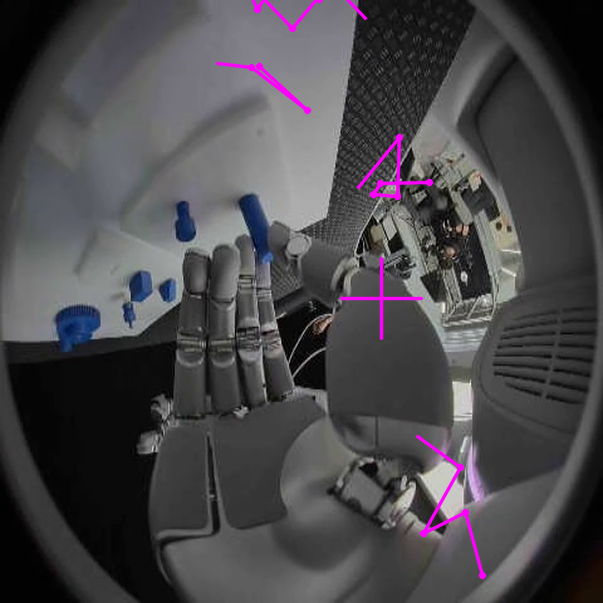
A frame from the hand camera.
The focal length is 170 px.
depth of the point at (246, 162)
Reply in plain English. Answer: Its depth is about 9.1 centimeters.
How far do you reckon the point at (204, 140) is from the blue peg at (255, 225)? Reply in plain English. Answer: That's roughly 5.7 centimeters.
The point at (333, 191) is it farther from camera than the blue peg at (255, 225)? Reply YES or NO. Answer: YES
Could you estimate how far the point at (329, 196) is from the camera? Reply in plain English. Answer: 17.9 centimeters.
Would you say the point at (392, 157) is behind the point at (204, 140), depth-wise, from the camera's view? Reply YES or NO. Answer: YES
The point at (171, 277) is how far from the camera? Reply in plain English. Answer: Its depth is about 15.1 centimeters.
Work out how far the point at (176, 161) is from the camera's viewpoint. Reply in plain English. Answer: The depth is 6.4 centimeters.
